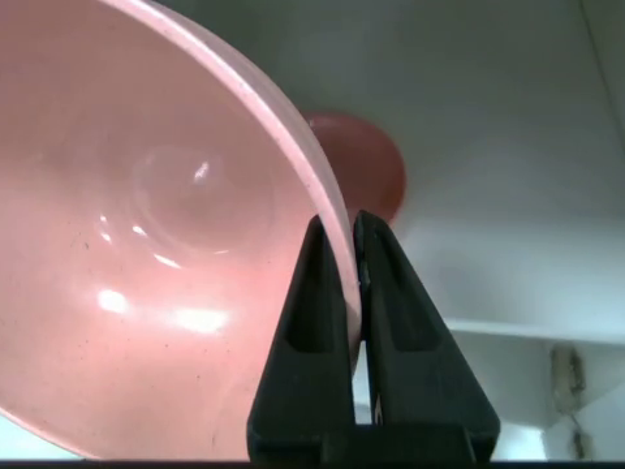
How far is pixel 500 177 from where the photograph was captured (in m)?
0.297

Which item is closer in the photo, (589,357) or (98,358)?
(98,358)

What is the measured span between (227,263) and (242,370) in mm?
38

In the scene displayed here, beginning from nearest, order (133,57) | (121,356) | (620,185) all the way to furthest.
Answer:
(133,57) < (121,356) < (620,185)

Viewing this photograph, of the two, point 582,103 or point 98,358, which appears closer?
point 98,358

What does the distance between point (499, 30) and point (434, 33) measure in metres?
0.056

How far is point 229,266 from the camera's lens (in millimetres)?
154

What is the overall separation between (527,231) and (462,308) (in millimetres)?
69

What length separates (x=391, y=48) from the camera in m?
0.392

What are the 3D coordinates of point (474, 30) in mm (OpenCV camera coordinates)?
(146, -183, 378)

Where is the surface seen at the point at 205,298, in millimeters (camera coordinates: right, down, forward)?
(-40, 24, 159)

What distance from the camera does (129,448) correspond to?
0.144 metres

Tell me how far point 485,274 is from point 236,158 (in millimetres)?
194

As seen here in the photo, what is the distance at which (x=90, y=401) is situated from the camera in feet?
0.490

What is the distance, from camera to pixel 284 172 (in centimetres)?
12.9

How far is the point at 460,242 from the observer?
0.281 metres

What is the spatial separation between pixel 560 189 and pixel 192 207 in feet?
0.815

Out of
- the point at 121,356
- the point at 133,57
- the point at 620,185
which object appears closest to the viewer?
the point at 133,57

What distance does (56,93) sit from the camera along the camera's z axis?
132 mm

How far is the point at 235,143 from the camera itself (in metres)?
0.132

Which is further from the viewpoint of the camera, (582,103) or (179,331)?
(582,103)

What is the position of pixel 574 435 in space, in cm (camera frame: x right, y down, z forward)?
(23.9, 18.3, 37.8)

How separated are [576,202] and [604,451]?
0.207 m
